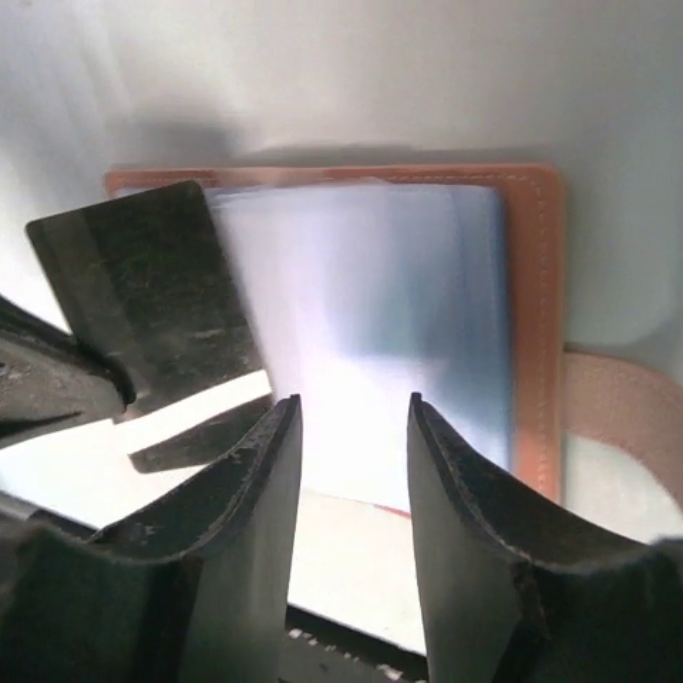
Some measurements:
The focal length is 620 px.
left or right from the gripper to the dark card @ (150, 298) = left
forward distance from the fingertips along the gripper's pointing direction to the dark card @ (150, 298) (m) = 0.043
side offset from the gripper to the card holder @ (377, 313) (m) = 0.006 to the right
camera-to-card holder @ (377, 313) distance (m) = 0.156
